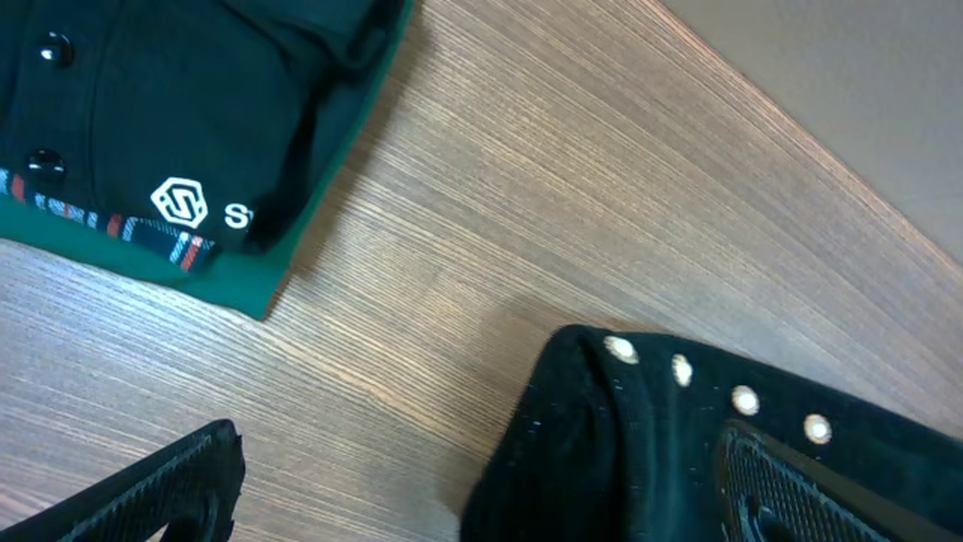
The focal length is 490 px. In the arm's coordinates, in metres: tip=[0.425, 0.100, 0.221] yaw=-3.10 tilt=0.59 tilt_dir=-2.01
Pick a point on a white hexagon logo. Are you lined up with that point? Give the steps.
White hexagon logo: at (178, 196)
Going straight down, the gripper lands at: (372, 343)
Gap right in the image ≈ -0.091 m
Gap up in the image ≈ 0.070 m
Image right, in the arm's axes = (cos(yaw), sin(yaw)) = (cos(-3.10), sin(-3.10)) = (-0.999, -0.042)
Image up, in the arm's axes = (-sin(yaw), cos(yaw)) = (0.042, -0.999)
Move = gap right × image right + gap up × image up = -0.091 × (-0.999, -0.042) + 0.070 × (0.042, -0.999) = (0.094, -0.066) m
Goal = tip + move = (0.425, 0.100) + (0.094, -0.066) = (0.519, 0.034) m
Distance to move = √(0.094² + (-0.066)²) = 0.115 m
Lined up (within 0.02 m)? 0.115 ≥ 0.02, so no
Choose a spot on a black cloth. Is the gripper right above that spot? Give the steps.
Black cloth: at (161, 91)
Going straight down, the gripper lands at: (372, 343)
Gap right in the image ≈ -0.097 m
Gap up in the image ≈ 0.112 m
Image right, in the arm's axes = (cos(yaw), sin(yaw)) = (cos(-3.10), sin(-3.10)) = (-0.999, -0.042)
Image up, in the arm's axes = (-sin(yaw), cos(yaw)) = (0.042, -0.999)
Move = gap right × image right + gap up × image up = -0.097 × (-0.999, -0.042) + 0.112 × (0.042, -0.999) = (0.102, -0.108) m
Goal = tip + move = (0.425, 0.100) + (0.102, -0.108) = (0.527, -0.008) m
Distance to move = √(0.102² + (-0.108)²) = 0.149 m
Lined up (within 0.02 m)? 0.149 ≥ 0.02, so no
